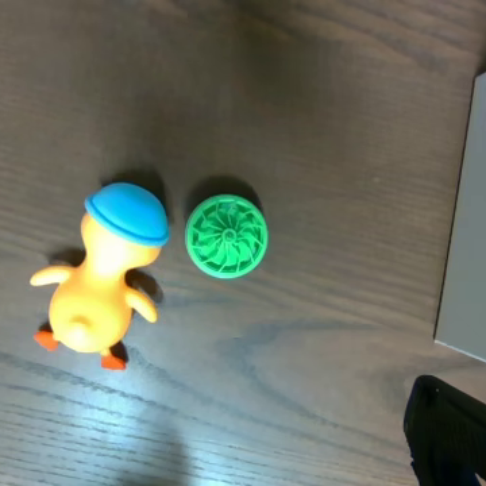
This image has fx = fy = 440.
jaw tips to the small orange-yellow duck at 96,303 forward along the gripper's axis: 14.2 cm
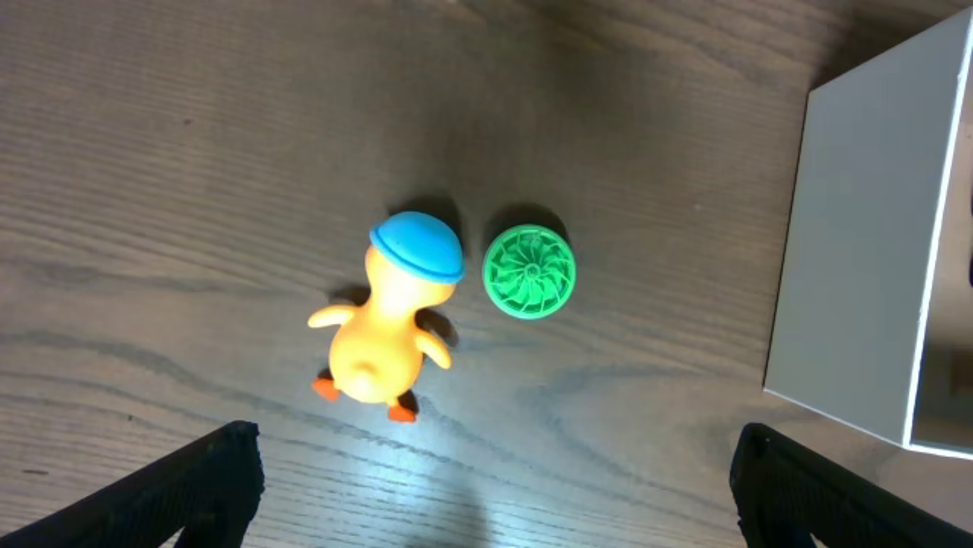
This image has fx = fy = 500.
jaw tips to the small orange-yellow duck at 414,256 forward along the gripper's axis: 15.5 cm
